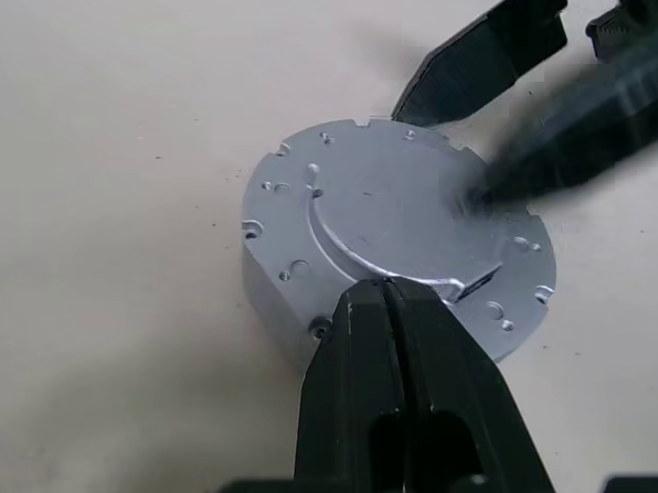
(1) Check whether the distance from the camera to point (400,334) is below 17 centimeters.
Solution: Yes
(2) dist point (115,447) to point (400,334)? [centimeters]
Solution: 7.6
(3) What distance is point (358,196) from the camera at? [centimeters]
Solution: 12.0
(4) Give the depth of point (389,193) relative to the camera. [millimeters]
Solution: 121
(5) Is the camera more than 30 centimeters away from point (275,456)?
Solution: No
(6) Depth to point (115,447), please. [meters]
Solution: 0.102
